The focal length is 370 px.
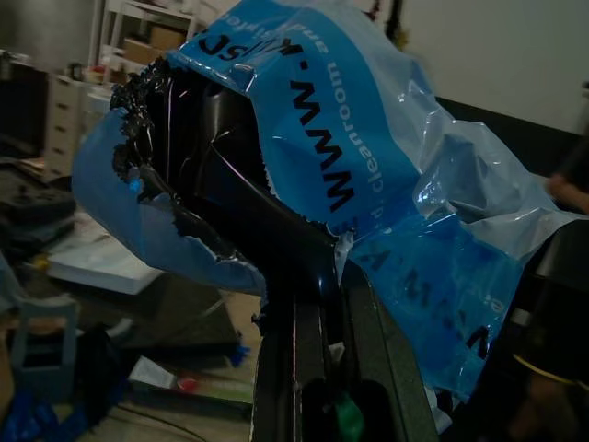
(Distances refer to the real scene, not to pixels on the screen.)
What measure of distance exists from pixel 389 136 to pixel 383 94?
0.015 m

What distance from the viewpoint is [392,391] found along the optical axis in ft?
0.213

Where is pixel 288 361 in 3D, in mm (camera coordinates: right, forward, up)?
(-1, 71, -28)

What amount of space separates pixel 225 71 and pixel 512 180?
123mm

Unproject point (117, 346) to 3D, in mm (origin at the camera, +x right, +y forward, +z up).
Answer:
(-169, 358, -127)

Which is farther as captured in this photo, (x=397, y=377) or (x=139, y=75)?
(x=139, y=75)

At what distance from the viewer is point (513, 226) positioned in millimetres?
145

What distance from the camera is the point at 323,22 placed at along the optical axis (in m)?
0.123

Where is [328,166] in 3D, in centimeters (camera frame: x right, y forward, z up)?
(1.1, 11.4, 1.5)

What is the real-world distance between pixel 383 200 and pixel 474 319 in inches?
2.13

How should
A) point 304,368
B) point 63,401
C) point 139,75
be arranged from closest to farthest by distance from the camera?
point 304,368 → point 139,75 → point 63,401

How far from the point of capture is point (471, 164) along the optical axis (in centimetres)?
14.4

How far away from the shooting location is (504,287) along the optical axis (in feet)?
0.444

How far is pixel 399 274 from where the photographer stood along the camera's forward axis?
121 millimetres

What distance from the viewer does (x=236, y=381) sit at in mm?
389

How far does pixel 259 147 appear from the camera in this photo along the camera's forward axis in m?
0.101

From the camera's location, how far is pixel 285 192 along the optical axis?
0.339ft

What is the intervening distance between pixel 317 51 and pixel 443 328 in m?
0.099

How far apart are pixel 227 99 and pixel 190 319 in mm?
387

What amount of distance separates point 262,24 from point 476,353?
0.132 m

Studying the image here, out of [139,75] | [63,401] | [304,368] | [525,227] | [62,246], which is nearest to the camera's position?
[304,368]

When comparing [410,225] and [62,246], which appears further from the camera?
[62,246]

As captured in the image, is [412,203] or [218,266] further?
[412,203]
